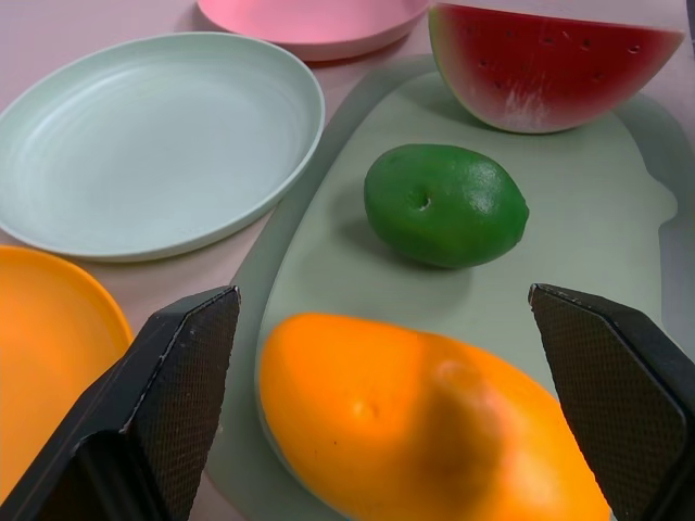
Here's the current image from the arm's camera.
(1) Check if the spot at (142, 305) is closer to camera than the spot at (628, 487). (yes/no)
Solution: no
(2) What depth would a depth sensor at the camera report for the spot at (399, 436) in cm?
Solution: 10.2
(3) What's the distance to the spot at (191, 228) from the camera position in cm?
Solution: 21.5
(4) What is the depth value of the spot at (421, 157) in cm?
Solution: 16.5
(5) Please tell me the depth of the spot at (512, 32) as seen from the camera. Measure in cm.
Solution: 21.4
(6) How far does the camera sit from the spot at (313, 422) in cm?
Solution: 10.8
